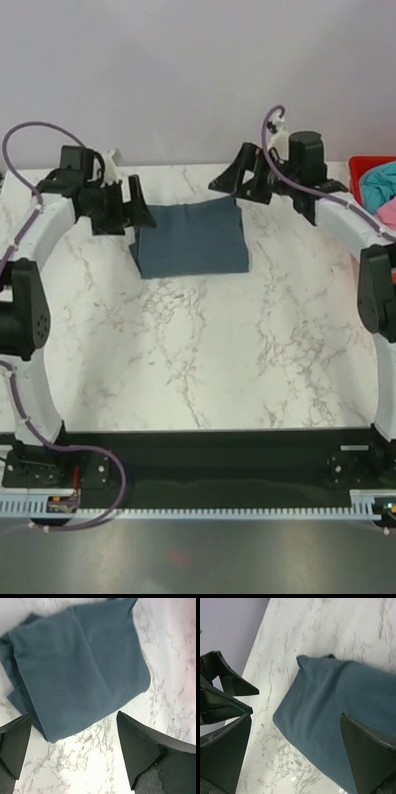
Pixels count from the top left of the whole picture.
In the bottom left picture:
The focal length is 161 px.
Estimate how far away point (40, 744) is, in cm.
29.1
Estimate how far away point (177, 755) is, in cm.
6.1
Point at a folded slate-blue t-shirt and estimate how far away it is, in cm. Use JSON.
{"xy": [76, 663], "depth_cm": 24.9}
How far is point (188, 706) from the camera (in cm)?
48.3
